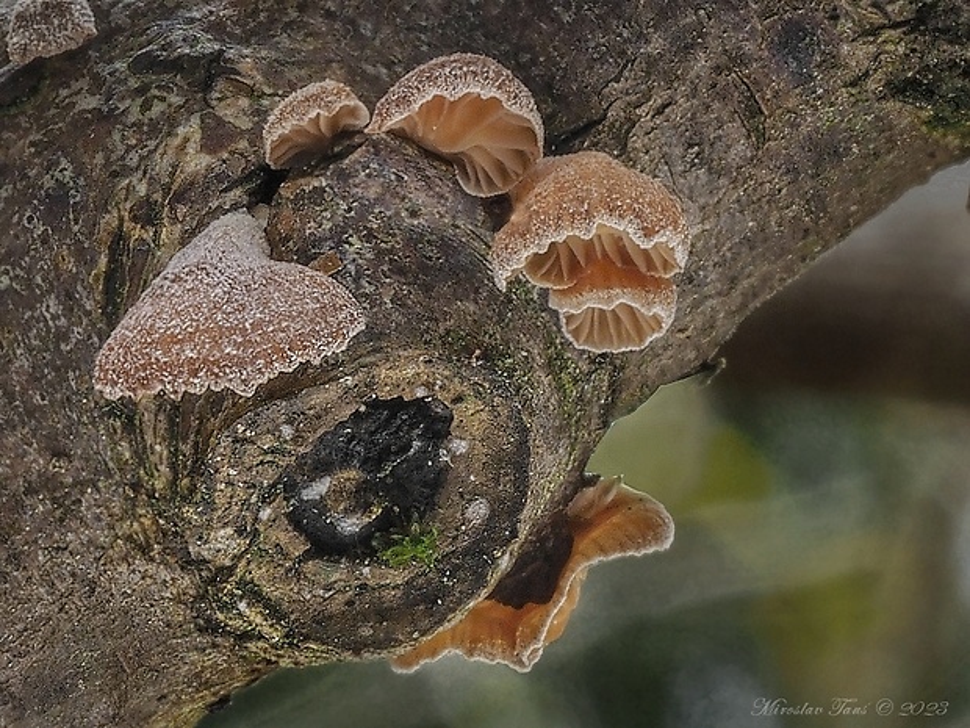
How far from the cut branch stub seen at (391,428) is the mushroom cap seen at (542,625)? around 1.9 cm
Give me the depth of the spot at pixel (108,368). around 5.9 cm
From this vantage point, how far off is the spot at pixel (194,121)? around 6.8 cm
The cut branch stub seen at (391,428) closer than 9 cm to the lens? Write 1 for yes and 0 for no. 1
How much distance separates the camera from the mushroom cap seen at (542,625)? around 8.0 cm
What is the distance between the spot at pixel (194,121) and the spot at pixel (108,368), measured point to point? around 1.5 cm
